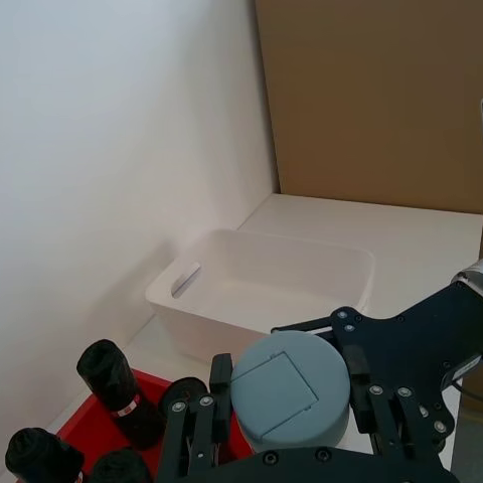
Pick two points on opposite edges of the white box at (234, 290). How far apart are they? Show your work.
True size ≈ 29.2 cm
Edges: (161, 319), (348, 247)
Size in pixels = √((348 - 161)² + (319 - 247)²) = 200 px
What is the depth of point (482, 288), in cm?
24.5
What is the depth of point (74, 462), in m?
0.365
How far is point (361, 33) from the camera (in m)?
0.732
